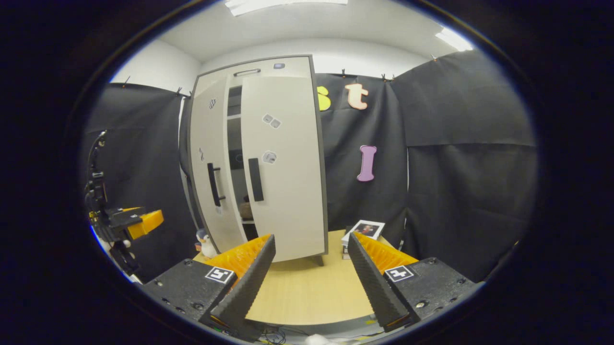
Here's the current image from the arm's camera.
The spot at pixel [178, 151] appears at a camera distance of 76.0 centimetres.
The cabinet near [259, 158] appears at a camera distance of 46.0 centimetres.
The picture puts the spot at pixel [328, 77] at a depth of 97.1 centimetres.
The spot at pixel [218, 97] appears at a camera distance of 38.8 centimetres.
